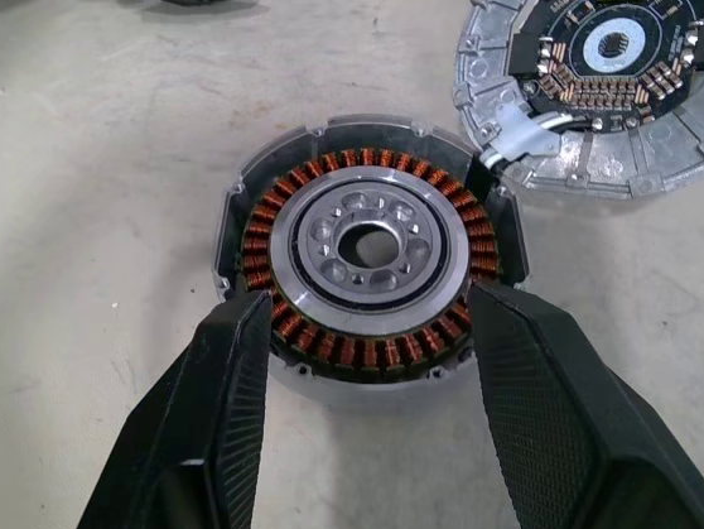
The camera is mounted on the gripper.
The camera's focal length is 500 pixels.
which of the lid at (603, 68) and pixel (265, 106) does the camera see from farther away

pixel (265, 106)

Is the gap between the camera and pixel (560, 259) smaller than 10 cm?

No.

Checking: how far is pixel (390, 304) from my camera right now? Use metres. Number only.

0.142

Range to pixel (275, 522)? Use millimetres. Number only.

135

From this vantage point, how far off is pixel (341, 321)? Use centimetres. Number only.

14.0

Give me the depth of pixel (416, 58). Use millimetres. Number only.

228

